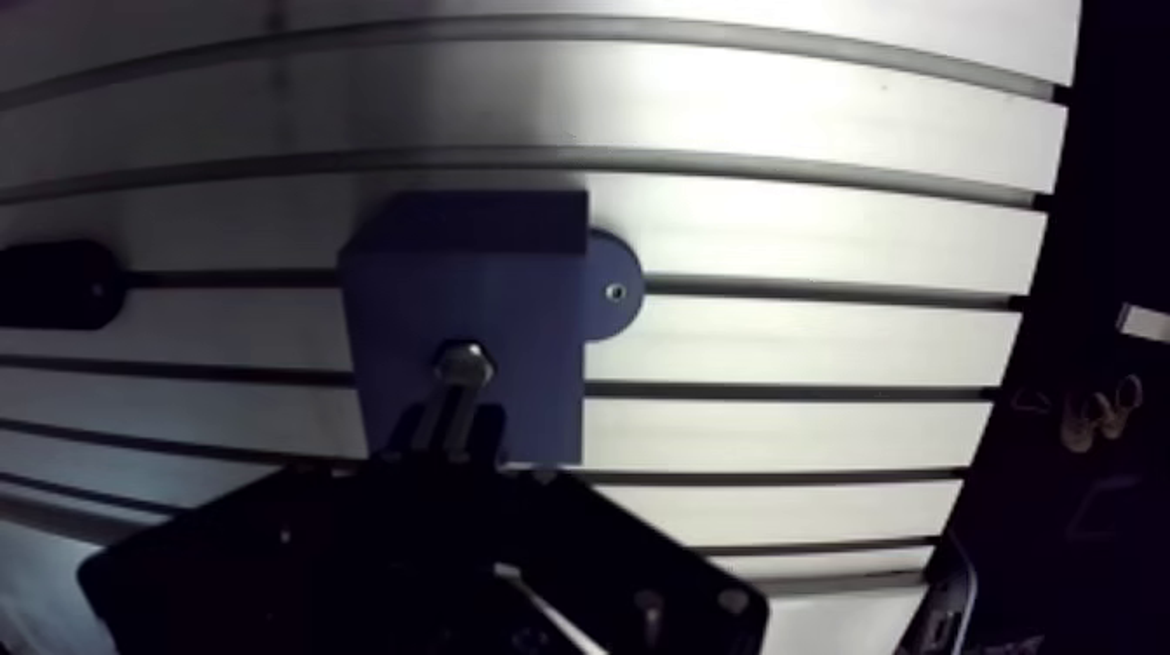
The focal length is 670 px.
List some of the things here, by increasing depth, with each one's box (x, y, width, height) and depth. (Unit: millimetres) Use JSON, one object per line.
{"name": "black plastic part", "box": [0, 240, 127, 91], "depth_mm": 257}
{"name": "brown shoe", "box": [1100, 375, 44, 64], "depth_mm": 1260}
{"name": "brown shoe", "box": [1060, 392, 53, 63], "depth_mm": 1336}

